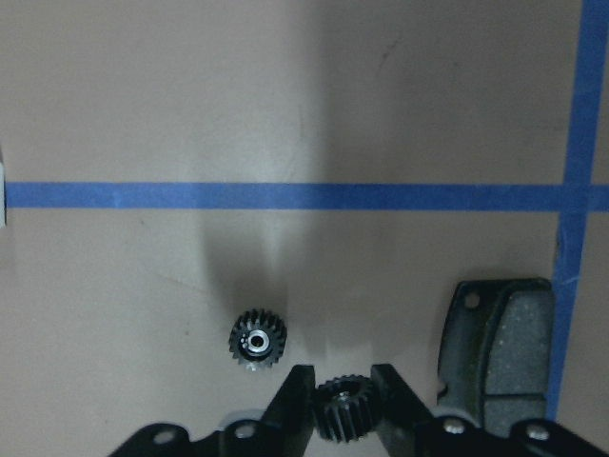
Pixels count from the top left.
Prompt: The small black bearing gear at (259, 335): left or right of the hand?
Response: Left

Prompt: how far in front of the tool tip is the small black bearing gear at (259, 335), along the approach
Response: Approximately 1.3 cm

